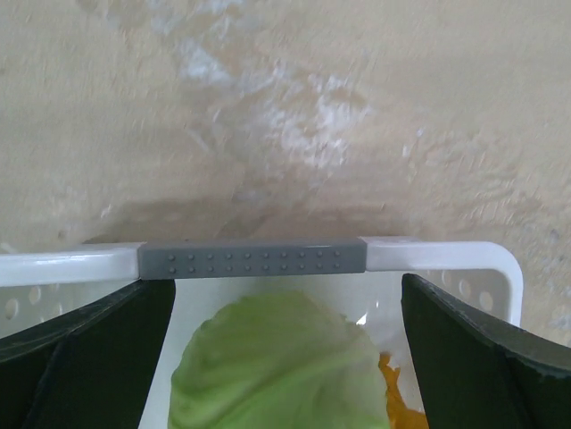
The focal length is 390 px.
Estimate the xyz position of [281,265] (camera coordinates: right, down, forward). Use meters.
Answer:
(-0.001, 0.018, 0.132)

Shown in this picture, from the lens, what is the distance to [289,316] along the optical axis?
18.2cm

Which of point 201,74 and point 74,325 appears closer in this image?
point 74,325

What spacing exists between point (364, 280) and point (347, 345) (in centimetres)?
6.6

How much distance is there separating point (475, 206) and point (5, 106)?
0.26 meters

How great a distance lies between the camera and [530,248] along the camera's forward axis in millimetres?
236

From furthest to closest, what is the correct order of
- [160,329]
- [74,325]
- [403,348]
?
[403,348]
[160,329]
[74,325]

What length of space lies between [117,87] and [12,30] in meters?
0.05

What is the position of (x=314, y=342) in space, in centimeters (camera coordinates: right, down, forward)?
(1.3, 5.5, 16.6)

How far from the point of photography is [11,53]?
0.638ft

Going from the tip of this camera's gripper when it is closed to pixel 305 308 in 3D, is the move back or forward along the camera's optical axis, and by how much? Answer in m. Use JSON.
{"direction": "forward", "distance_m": 0.041}

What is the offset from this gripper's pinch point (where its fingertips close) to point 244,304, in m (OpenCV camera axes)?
(-0.021, 0.020, 0.048)

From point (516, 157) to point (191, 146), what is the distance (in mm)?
191

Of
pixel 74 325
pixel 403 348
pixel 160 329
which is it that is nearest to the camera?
pixel 74 325

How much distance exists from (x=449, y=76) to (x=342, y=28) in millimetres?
67

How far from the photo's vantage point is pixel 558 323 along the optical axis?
24.7cm

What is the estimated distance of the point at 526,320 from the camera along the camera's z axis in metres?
0.24

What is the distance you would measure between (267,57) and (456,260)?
0.14 metres

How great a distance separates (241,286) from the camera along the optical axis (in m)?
0.22

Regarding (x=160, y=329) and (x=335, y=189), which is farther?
(x=335, y=189)

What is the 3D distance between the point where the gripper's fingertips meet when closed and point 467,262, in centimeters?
7.2

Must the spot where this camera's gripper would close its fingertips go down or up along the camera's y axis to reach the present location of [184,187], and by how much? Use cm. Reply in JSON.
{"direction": "up", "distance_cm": 4.0}

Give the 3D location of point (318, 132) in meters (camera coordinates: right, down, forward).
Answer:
(0.018, -0.045, 0.213)

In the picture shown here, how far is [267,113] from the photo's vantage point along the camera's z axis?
0.21 meters

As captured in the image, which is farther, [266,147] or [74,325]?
[266,147]

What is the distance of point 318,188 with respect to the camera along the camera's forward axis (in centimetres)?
21.8

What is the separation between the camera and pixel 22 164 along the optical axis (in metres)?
0.20
